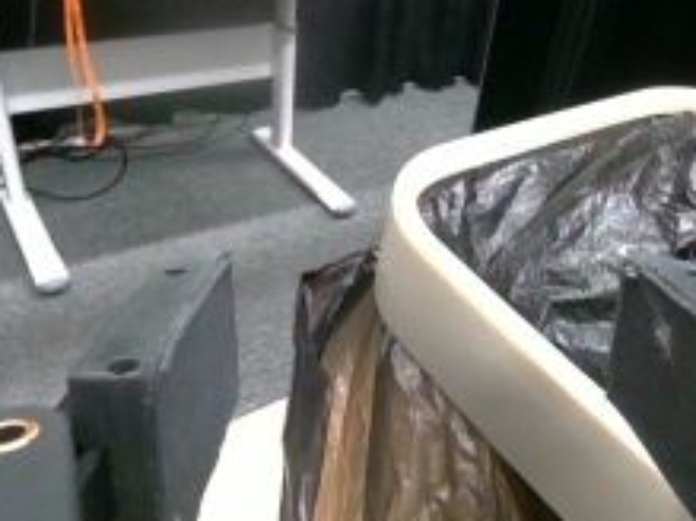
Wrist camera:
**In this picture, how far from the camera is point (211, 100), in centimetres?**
219.7 cm

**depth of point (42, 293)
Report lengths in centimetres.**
148.8 cm

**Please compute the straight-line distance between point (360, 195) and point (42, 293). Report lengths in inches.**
33.8 in

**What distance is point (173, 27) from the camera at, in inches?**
71.4 in

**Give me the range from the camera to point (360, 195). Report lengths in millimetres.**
1929 mm

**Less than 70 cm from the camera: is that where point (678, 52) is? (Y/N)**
N

